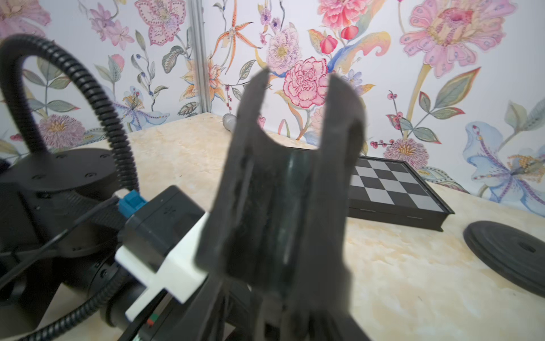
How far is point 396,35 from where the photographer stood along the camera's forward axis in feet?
1.341

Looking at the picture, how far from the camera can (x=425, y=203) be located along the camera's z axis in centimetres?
31.4

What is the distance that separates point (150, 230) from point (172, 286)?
0.030 m

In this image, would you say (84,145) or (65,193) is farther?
(84,145)

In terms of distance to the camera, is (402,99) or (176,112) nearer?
(402,99)

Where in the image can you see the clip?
[292, 192]

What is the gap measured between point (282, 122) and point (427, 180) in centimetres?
41.5

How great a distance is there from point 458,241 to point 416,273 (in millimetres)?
117

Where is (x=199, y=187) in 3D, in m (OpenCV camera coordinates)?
(-0.130, 0.044, 0.371)

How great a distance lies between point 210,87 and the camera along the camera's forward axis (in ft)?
2.457

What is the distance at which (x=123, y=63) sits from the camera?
1.795 feet

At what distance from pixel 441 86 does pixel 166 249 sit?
551mm

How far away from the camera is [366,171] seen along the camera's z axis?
386 mm

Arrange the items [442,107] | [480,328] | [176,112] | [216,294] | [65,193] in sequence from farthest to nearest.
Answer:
[176,112], [442,107], [480,328], [65,193], [216,294]

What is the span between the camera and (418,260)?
269 mm

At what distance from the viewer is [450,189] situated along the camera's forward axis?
0.423 metres

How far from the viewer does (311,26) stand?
490mm

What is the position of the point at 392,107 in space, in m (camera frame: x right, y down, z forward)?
(0.303, -0.125, 0.456)
